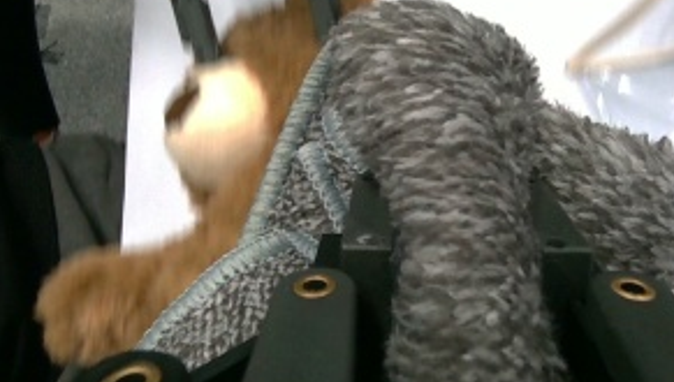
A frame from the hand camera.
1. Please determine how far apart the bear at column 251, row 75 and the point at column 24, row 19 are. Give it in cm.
35.7 cm
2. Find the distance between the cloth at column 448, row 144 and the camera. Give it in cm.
7.9 cm
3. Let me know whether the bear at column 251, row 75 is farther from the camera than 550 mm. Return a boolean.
false
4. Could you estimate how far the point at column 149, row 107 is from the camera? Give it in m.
0.349 m
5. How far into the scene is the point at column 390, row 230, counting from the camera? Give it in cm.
7.7 cm
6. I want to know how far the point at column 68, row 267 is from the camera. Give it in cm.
22.4 cm
